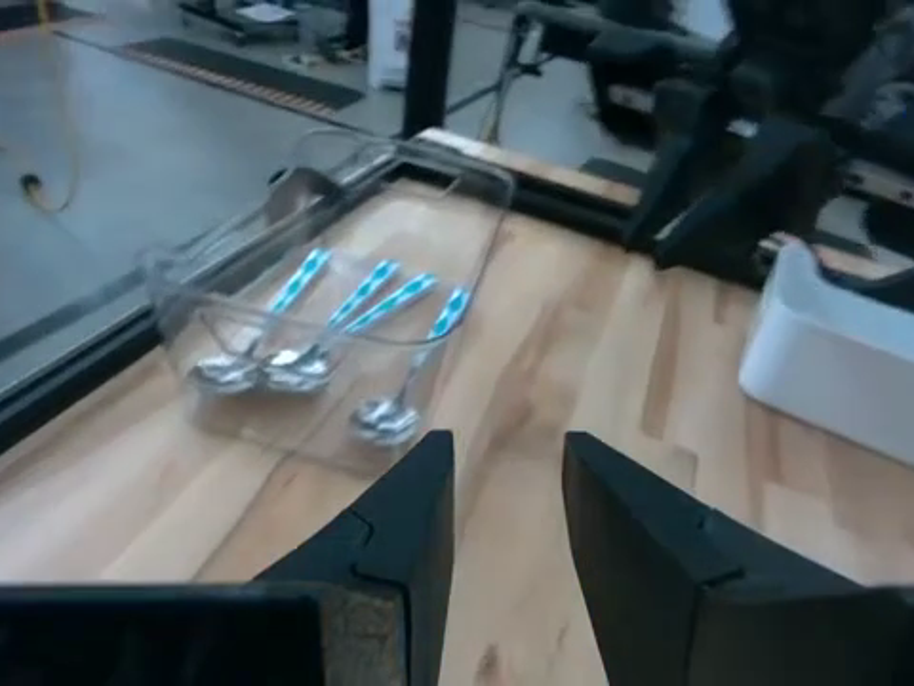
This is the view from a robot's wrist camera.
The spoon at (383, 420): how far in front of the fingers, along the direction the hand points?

26.0 centimetres

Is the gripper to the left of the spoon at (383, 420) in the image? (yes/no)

no

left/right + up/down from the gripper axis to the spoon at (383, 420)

left by 5.7 centimetres; down by 12.3 centimetres

